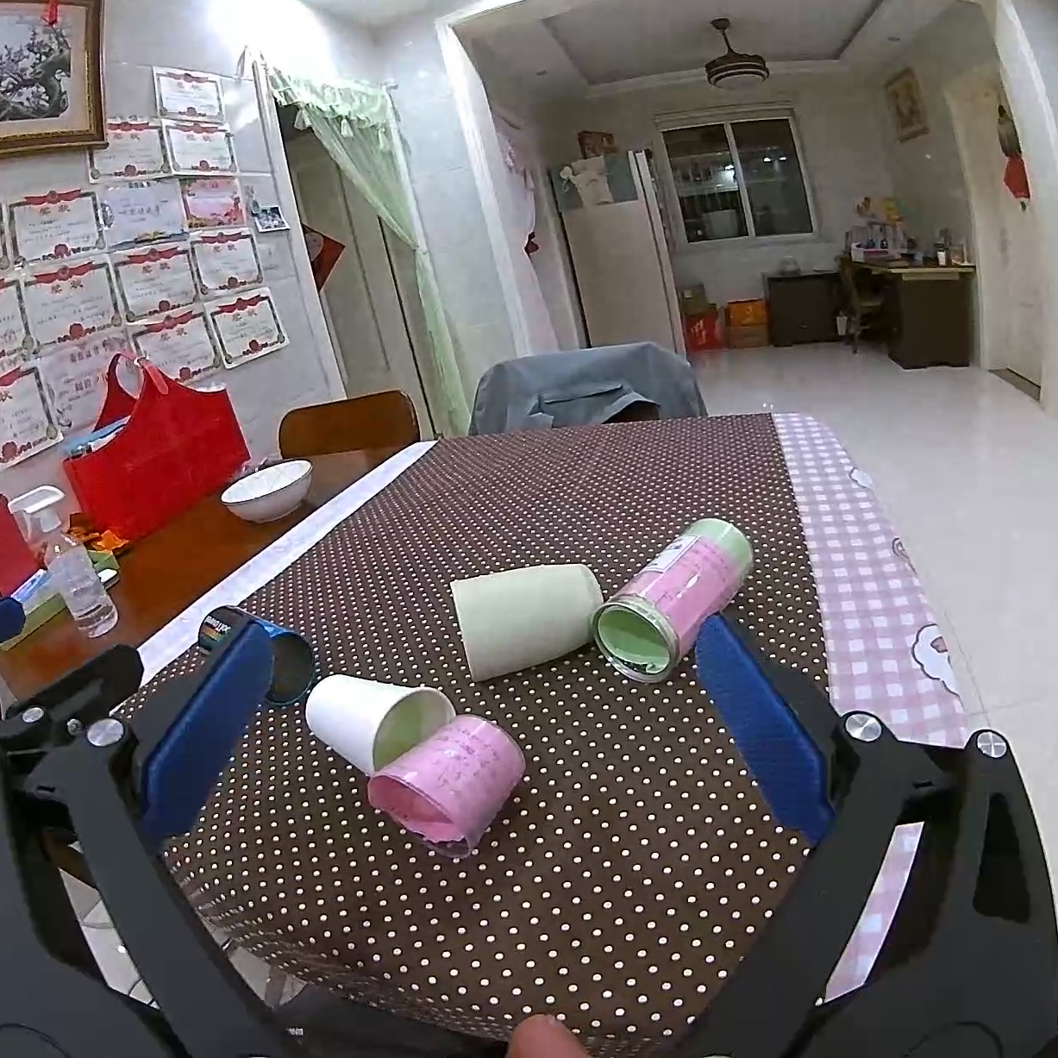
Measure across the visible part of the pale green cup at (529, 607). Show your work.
Real size ≈ 7.3 cm
Opposite edges: (521, 568), (542, 664)
Size in pixels = √((542 - 521)² + (664 - 568)²) = 98 px
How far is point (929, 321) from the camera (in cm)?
261.2
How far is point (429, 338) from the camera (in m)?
2.569
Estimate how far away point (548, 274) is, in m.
3.131
